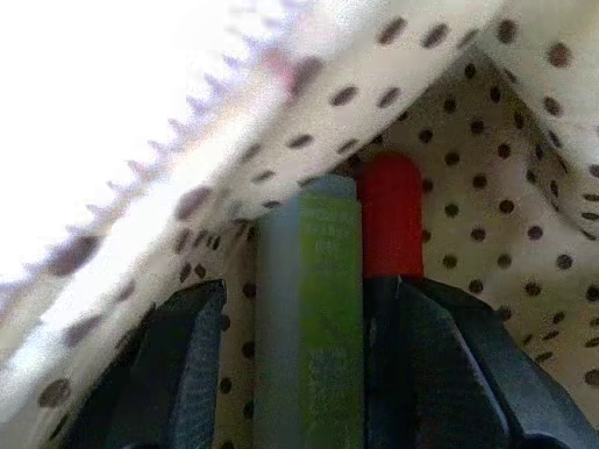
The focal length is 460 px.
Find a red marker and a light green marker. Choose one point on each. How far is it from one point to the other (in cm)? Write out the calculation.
Red marker: at (390, 225), depth ≈ 11.6 cm
Light green marker: at (309, 347), depth ≈ 10.2 cm
Gap across the image ≈ 3.5 cm
Depth gap = 11.6 - 10.2 = 1.4 cm
Straight-line distance = √(gap across the image² + depth gap²) = √(3.5² + 1.4²) = 3.8 cm
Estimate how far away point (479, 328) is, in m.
0.072
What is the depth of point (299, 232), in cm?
11.0
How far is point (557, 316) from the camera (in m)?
0.113
